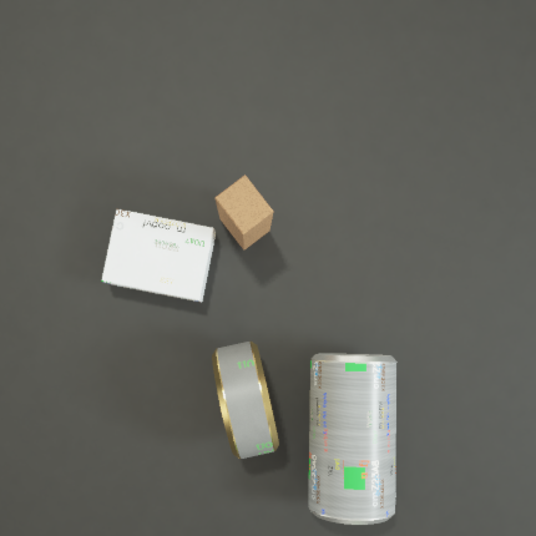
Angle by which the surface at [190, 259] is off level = 0°
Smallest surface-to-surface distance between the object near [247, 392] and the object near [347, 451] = 2.4 cm
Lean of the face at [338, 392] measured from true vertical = 62°
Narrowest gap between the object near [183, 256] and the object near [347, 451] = 9.8 cm
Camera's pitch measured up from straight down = 6°
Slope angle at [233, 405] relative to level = 2°
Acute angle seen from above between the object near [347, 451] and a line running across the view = 89°
